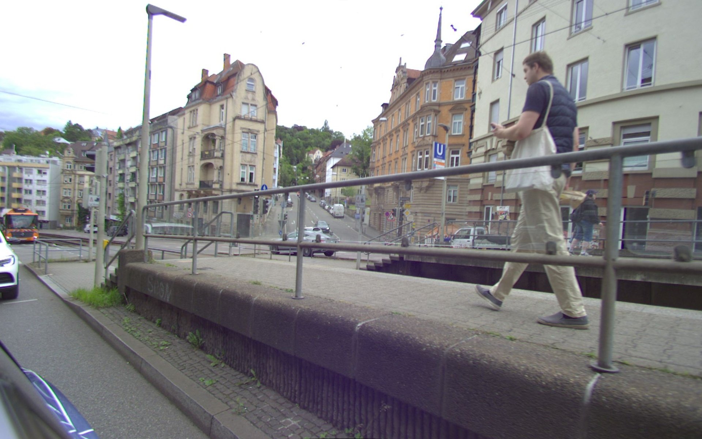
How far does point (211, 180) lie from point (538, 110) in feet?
155

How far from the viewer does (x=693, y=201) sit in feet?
48.4

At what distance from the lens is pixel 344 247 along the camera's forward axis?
18948 mm

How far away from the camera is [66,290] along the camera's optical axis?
26.4 ft

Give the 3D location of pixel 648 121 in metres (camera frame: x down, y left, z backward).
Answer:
(-4.11, -13.27, -15.98)

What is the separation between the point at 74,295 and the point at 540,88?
27.6ft

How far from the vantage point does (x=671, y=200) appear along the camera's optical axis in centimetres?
1518

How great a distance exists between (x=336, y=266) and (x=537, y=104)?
13085 millimetres

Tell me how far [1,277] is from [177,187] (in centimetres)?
4982

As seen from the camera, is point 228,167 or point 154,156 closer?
point 228,167

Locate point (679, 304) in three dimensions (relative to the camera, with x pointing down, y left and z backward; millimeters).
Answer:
(1735, -6916, -7559)

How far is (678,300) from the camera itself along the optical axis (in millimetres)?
7547

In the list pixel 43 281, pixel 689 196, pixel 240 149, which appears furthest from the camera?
pixel 240 149

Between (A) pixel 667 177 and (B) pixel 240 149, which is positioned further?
(B) pixel 240 149

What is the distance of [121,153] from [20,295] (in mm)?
80458

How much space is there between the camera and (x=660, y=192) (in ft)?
50.5

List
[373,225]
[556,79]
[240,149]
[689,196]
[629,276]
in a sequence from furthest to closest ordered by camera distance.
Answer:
[373,225] → [240,149] → [689,196] → [629,276] → [556,79]

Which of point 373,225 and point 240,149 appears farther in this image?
point 373,225

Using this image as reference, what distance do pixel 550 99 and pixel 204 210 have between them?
163 ft

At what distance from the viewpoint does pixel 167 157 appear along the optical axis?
56.2 metres

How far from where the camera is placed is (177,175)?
2120 inches

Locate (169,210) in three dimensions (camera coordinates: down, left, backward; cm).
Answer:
(-122, 2739, -5682)

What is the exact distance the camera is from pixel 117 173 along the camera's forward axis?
248ft
